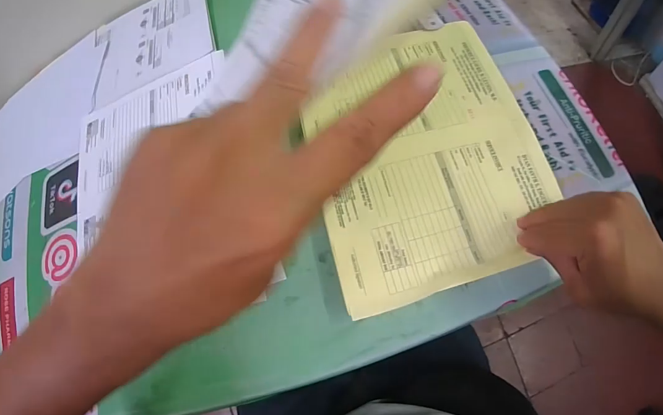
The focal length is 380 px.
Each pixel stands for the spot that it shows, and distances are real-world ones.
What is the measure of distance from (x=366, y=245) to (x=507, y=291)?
0.449 ft

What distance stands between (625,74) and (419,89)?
161.9 centimetres

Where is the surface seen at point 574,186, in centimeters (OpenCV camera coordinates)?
(24.6, -2.3, 32.9)

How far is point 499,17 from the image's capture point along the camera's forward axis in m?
0.427

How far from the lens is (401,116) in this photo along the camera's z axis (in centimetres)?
13.6

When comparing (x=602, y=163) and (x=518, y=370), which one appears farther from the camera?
(x=518, y=370)

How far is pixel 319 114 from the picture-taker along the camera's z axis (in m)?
0.123

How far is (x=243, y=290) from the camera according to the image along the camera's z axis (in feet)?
0.421

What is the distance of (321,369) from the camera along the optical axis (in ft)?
1.009

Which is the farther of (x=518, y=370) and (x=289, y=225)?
(x=518, y=370)

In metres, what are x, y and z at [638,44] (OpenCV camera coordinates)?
(1.285, -0.717, 1.106)

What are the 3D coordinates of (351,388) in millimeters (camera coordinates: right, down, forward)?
(22, 225, 433)

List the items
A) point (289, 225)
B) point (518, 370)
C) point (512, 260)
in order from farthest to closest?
1. point (518, 370)
2. point (512, 260)
3. point (289, 225)

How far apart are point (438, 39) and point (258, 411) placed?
1.716 ft

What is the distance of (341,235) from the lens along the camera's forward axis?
12.68 inches

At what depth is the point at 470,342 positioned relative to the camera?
48.8cm

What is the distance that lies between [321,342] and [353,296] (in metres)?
0.051

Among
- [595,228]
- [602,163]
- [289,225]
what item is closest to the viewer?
[289,225]

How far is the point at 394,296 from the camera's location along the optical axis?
29.8 cm

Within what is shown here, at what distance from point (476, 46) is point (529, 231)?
22.2 cm

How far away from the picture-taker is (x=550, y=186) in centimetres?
30.4

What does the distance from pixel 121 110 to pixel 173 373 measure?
31.1 centimetres
